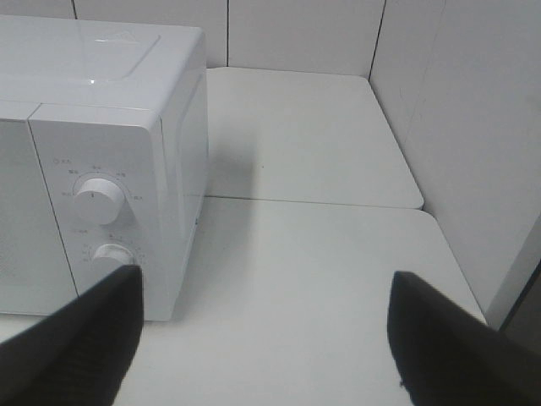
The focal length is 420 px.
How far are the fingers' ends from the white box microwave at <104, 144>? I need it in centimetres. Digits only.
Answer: 25.0
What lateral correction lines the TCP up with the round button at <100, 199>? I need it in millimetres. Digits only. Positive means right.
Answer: -131
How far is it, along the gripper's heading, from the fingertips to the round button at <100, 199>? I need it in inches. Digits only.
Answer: 8.4
